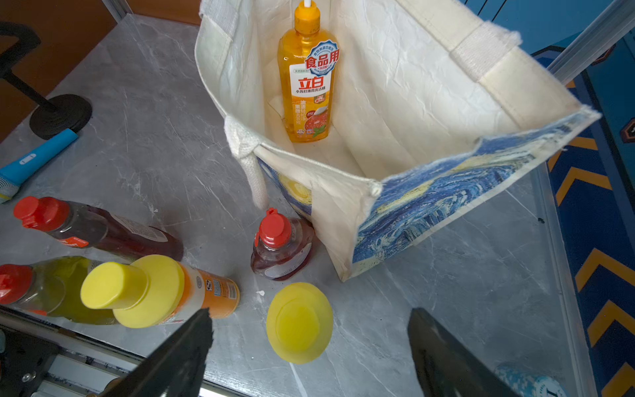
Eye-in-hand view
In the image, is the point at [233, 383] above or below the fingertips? below
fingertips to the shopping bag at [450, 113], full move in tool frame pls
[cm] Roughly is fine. 13 cm right, 6 cm up and 16 cm forward
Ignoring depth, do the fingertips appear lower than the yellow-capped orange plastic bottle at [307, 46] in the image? yes
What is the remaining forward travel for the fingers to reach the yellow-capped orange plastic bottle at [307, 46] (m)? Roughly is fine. 0.30 m
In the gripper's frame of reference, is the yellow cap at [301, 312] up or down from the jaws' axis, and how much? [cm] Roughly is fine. 5 cm down
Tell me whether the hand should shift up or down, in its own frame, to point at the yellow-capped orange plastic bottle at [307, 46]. up
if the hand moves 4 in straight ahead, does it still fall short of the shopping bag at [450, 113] yes
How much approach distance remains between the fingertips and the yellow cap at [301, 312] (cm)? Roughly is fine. 4 cm
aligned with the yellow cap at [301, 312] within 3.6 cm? no
